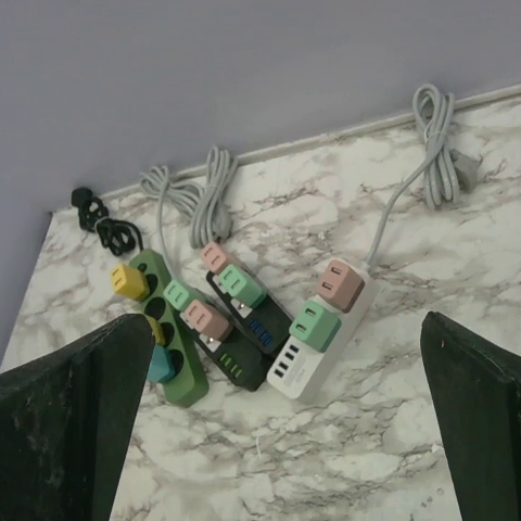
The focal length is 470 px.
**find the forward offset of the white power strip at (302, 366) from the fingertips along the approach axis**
15.8 cm in the pointing direction.

